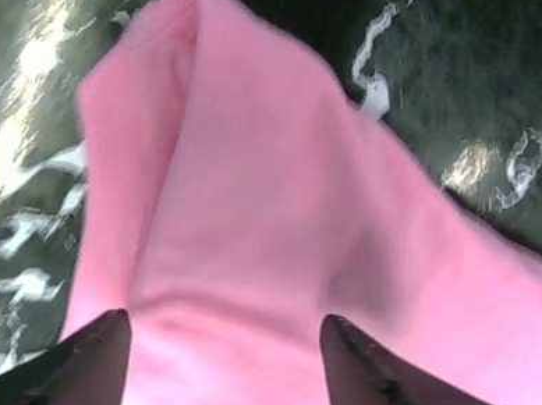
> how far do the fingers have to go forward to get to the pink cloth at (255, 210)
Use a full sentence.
The along-axis distance from the fingertips to the pink cloth at (255, 210) works out to 20 mm.
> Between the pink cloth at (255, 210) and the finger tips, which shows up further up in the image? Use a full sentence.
The pink cloth at (255, 210) is further up in the image.
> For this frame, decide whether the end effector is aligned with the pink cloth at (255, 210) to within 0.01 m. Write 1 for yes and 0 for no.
0
